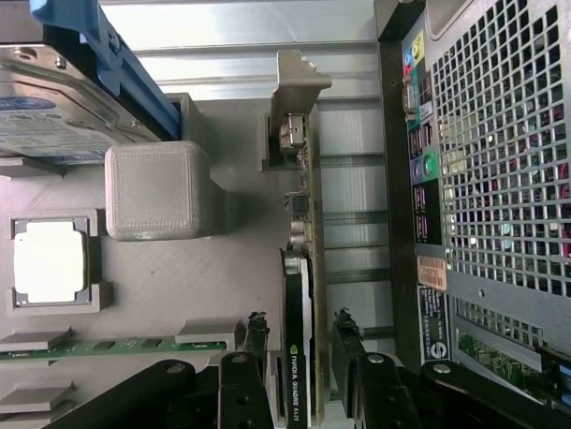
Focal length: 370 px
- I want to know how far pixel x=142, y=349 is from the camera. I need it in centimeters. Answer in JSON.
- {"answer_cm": 21.9}
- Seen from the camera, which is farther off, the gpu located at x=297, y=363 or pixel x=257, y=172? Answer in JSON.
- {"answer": "pixel x=257, y=172"}
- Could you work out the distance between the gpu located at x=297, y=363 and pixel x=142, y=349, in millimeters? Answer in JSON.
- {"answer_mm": 105}
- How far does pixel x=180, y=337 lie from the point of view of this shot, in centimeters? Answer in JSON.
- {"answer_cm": 22.0}
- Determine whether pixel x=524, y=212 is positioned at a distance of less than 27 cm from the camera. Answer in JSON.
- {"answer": true}
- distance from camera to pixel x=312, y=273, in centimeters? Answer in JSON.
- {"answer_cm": 17.0}
